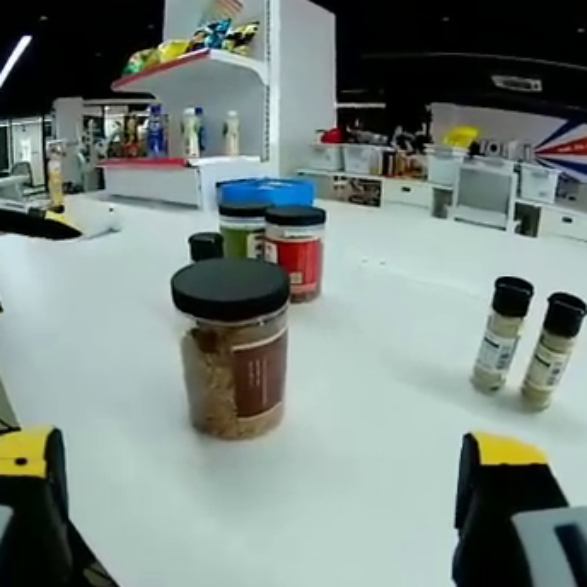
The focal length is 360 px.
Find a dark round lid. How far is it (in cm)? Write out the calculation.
Pixel: (229, 289)
Opposite edges: (171, 290), (289, 290)
Span in pixels = 289 - 171 = 118 px
Physical span ≈ 7.8 cm
Distance from the camera = focal length · physical span / span in pixels = 360 · 7.8 / 118 = 23.8 cm
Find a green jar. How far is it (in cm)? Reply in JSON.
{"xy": [239, 219], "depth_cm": 51.3}
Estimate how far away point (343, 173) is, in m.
2.765
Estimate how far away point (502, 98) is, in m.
5.152
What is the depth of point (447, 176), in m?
2.166
